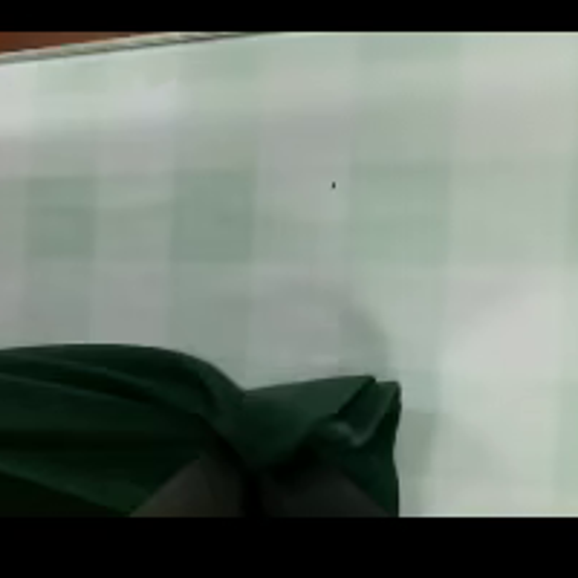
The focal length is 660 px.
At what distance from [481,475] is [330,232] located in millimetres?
112

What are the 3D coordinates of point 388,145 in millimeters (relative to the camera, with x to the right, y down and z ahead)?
(40, -58, 275)

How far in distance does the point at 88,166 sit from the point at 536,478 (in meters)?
0.240

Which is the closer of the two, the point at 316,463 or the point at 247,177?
the point at 316,463

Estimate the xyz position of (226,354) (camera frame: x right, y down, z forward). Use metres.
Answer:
(-0.027, 0.029, 0.289)

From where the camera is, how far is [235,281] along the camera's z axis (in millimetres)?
291

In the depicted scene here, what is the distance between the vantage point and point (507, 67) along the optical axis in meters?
0.264

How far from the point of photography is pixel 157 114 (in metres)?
0.309

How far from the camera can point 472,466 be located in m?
0.255

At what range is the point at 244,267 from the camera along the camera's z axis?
290 millimetres

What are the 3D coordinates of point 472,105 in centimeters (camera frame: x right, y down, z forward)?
(7.1, -7.2, 26.7)

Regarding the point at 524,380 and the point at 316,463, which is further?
the point at 524,380

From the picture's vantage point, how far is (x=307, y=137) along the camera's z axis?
11.26 inches

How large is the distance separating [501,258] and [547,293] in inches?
0.82

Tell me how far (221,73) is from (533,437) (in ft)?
0.662

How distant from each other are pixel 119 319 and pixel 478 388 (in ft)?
0.531

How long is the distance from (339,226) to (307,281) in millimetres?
26

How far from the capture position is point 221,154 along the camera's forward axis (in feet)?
0.977

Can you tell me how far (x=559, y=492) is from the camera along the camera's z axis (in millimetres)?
246

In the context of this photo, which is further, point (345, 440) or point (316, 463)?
point (345, 440)

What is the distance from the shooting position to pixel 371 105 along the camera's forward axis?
27.9 centimetres
